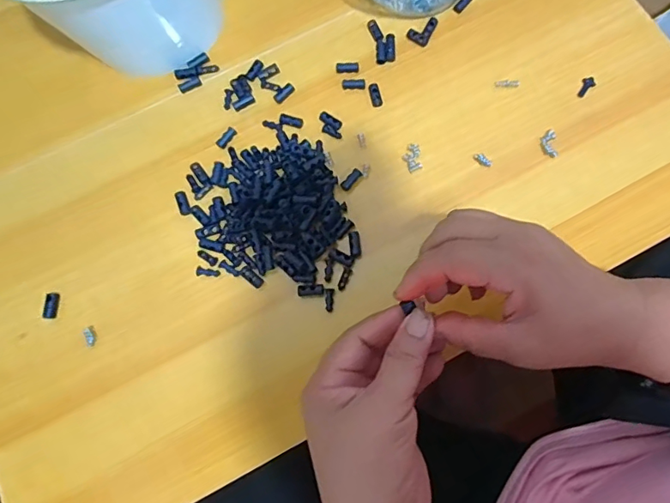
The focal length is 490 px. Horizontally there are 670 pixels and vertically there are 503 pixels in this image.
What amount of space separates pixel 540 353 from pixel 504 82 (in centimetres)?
23.8

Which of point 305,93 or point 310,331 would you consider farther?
point 305,93

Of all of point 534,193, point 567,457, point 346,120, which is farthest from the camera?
point 346,120

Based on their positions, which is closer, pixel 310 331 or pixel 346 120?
pixel 310 331

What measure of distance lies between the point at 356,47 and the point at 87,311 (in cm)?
29.4

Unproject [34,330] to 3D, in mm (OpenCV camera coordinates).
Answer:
(-211, 56, 387)

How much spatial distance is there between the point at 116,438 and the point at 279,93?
10.99 inches

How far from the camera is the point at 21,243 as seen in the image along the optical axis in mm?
405

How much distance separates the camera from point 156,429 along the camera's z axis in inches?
14.00

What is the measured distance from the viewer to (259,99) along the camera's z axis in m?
0.41

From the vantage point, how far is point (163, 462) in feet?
1.13

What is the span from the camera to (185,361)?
0.37 metres

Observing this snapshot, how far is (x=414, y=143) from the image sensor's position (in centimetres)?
37.9

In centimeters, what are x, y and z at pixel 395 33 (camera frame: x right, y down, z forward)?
(5.3, -18.5, 40.7)

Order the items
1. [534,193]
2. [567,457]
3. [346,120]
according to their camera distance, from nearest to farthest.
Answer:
[567,457]
[534,193]
[346,120]

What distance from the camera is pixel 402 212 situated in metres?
0.36

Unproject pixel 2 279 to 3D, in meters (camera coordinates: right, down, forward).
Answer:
(-0.240, 0.020, 0.398)

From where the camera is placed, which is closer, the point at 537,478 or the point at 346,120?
the point at 537,478

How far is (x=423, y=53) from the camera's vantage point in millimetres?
401

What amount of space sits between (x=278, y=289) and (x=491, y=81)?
0.782 ft

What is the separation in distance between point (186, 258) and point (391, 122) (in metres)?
0.19

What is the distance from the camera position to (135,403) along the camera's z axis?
36.4cm

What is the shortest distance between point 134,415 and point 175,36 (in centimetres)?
29.5
